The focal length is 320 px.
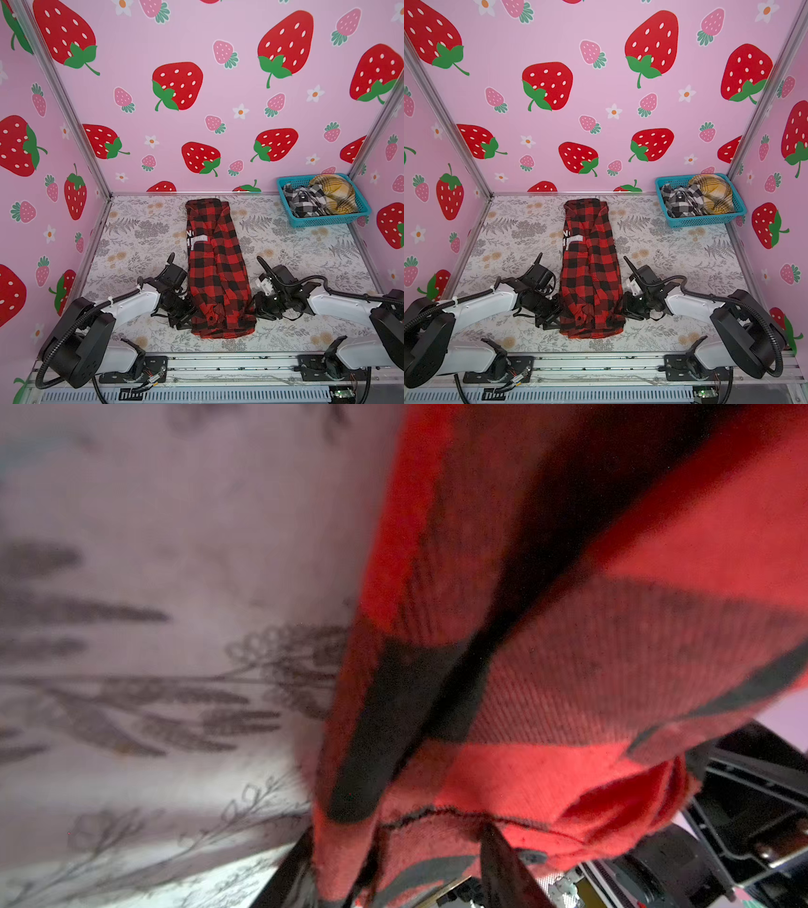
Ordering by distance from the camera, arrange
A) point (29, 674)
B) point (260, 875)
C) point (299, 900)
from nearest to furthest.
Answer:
point (29, 674)
point (299, 900)
point (260, 875)

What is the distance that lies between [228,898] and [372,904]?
4.6cm

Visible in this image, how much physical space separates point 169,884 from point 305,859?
0.101 ft

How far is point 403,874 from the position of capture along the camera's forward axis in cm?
9.9

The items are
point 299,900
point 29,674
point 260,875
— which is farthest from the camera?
point 260,875

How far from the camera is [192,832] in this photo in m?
0.063

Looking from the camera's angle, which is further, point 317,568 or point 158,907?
point 158,907

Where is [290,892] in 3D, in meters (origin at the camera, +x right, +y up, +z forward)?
(-0.024, -0.047, 0.068)

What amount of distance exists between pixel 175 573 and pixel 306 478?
15 millimetres

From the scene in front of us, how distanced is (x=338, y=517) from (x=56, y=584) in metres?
0.025

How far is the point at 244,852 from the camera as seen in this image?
81mm

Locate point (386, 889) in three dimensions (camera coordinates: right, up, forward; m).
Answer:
(-0.006, -0.070, 0.102)

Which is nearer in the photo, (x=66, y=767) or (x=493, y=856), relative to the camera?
(x=66, y=767)

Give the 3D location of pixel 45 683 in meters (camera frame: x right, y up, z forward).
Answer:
(-0.036, -0.003, 0.032)

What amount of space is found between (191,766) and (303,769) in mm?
22

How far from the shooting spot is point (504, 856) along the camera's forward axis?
78 mm

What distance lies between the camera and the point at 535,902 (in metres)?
0.064

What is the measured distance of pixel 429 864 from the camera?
10.0cm

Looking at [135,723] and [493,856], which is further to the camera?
[493,856]

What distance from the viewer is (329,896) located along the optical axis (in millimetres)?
80

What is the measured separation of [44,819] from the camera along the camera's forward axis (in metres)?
0.043

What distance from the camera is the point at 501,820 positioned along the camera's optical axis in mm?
92
